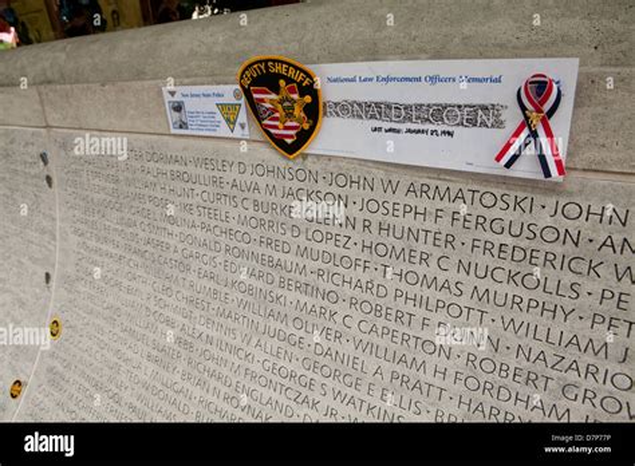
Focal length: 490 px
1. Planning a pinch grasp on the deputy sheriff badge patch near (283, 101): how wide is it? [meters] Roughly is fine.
Roughly 0.12 meters.
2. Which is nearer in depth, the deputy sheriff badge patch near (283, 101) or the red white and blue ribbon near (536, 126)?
The nearer one is the red white and blue ribbon.
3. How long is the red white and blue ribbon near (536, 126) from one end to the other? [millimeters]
My estimate is 88 millimeters.
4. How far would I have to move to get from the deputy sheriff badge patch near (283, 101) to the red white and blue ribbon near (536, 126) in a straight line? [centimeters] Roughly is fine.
That's roughly 27 centimeters.
